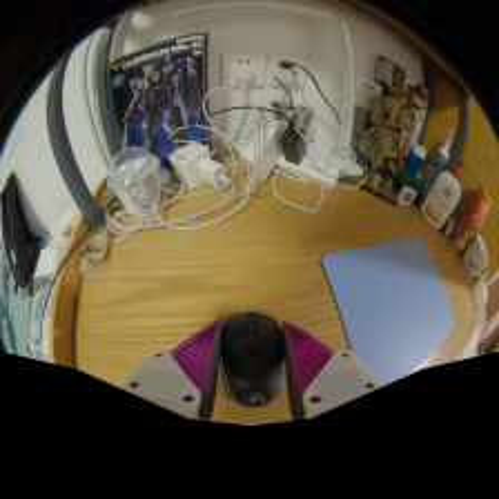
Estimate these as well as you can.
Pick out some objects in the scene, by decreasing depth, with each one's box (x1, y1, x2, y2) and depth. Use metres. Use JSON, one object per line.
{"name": "white power strip", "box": [276, 156, 339, 192], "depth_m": 0.334}
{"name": "white power adapter", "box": [198, 158, 227, 189], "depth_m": 0.303}
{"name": "white power adapter", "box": [169, 143, 212, 187], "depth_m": 0.297}
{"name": "black power adapter", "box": [281, 127, 305, 165], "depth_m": 0.295}
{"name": "clear plastic cup", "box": [107, 147, 160, 214], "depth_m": 0.240}
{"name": "blue mouse pad", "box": [323, 238, 454, 385], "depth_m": 0.213}

